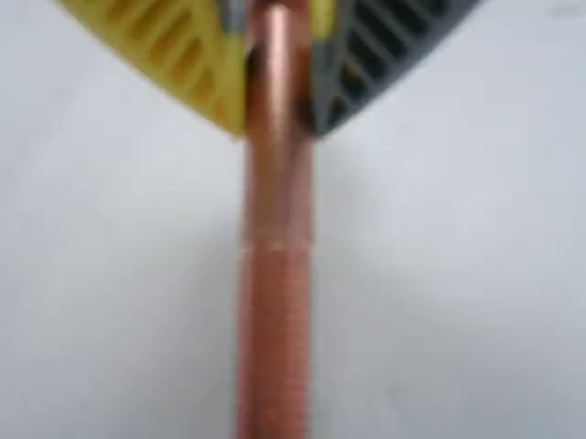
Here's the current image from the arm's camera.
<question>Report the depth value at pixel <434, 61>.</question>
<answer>128 mm</answer>
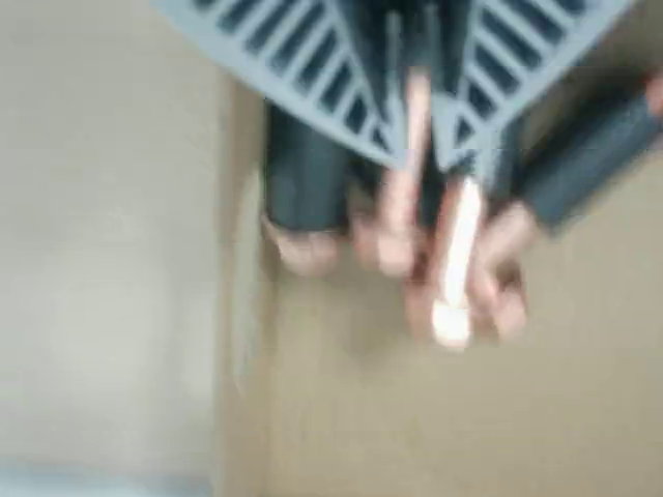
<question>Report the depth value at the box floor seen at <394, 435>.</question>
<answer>180 mm</answer>
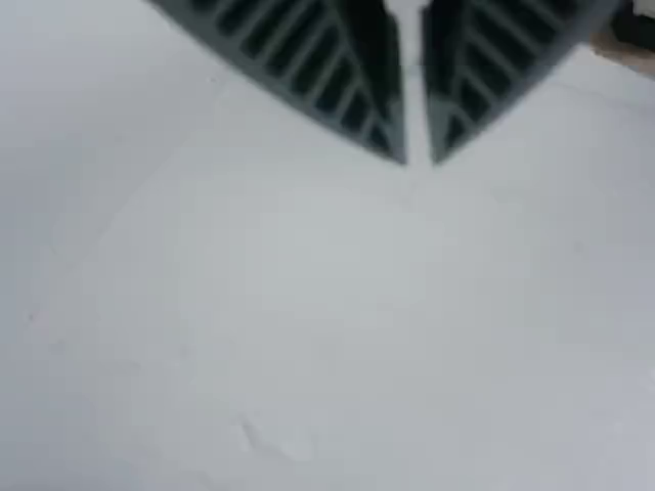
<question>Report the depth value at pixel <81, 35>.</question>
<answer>178 mm</answer>
